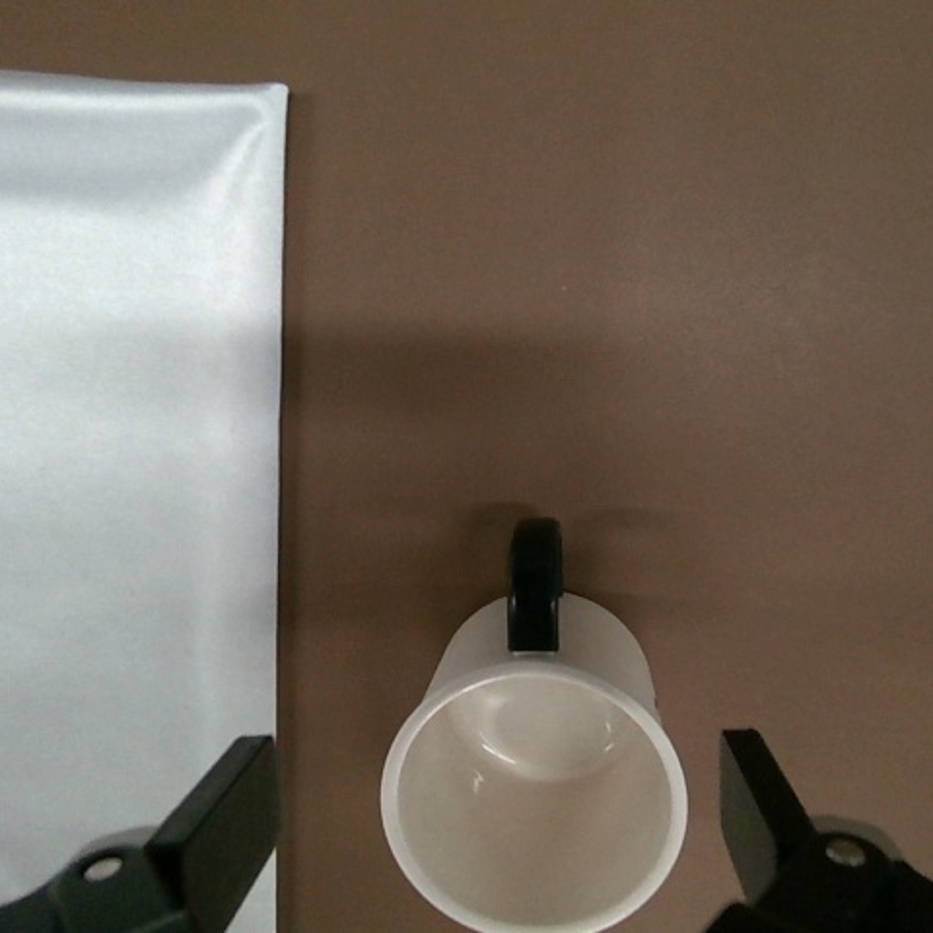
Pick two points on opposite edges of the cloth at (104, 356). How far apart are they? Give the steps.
Real span ≈ 31.9 cm
Edges: (104, 88), (104, 830)
Apparent span = 830 − 88 = 742 px
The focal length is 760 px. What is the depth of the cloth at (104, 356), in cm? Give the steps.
Distance = focal length × real span / apparent span = 760 × 31.9 / 742 = 32.7 cm
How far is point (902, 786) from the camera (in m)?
0.32
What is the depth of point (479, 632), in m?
0.28
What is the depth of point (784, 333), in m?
0.29
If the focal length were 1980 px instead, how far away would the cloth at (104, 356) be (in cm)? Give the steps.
Distance = focal length × real span / apparent span = 1980 × 31.9 / 742 = 85.1 cm
